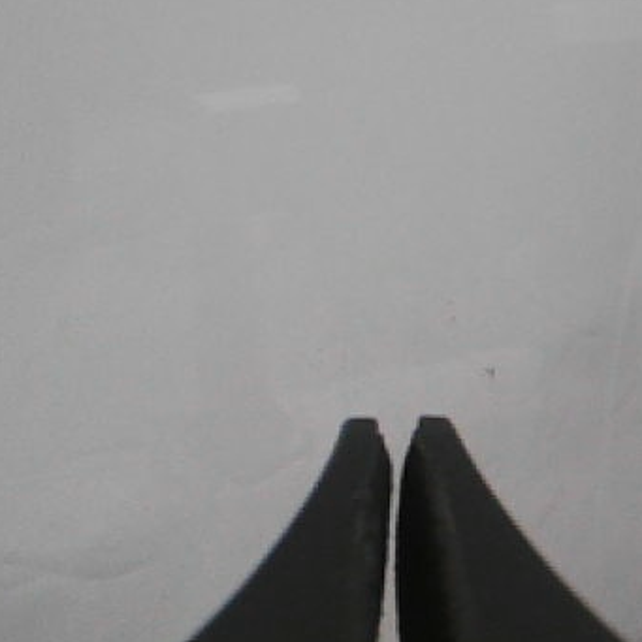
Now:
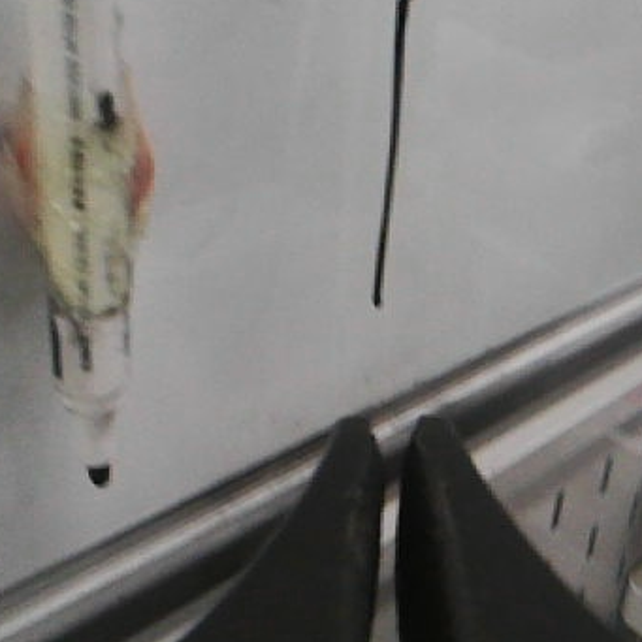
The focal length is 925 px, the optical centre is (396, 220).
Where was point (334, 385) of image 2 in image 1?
[638, 622]
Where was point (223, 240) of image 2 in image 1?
[555, 516]
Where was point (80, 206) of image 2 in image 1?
hidden
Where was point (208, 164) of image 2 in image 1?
[546, 462]
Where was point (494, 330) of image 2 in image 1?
out of view
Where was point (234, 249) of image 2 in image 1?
[563, 522]
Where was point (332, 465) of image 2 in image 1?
on the gripper
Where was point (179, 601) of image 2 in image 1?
out of view
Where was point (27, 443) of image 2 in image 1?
out of view
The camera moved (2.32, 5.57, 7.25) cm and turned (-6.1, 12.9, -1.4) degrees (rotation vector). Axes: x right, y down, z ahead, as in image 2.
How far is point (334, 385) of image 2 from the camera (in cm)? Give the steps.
Match in image 1: (638, 622)
Lens distortion: small
Corrected for the turn = (638, 622) rotated by (6.1, -12.9, 1.4) degrees = (411, 502)
Parallax in y = 502 - 385 = 117 px
Pixels from centre = 502 - 220 = 282 px
Depth = (focal length × move down - pixels from centre × move ahead) / parallax = (925 × 5.57 - 282 × 7.25) / 117 = (5152.25 - 2044.5) / 117 = 3107.75 / 117 = 26.6 cm
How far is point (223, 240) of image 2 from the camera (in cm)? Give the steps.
Match in image 1: (555, 516)
Lens distortion: small
Corrected for the turn = (555, 516) rotated by (6.1, -12.9, 1.4) degrees = (338, 409)
Parallax in y = 409 - 240 = 169 px
Pixels from centre = 409 - 220 = 189 px
Depth = (focal length × move down - pixels from centre × move ahead) / parallax = (925 × 5.57 - 189 × 7.25) / 169 = (5152.25 - 1370.25) / 169 = 3782 / 169 = 22.4 cm
